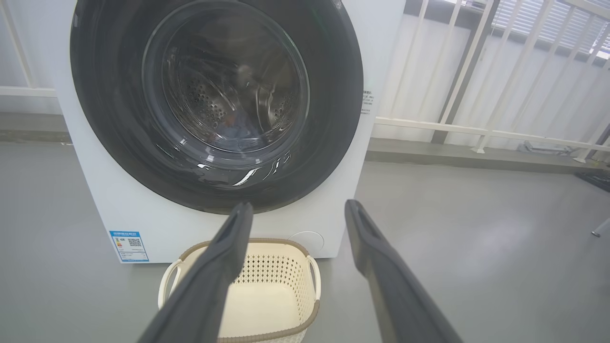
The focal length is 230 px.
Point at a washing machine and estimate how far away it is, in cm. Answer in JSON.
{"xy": [259, 143], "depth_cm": 47.6}
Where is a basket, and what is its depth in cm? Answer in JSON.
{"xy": [272, 304], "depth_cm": 52.7}
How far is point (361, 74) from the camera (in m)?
0.377
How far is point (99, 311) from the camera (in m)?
0.461
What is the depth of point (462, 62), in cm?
126.5
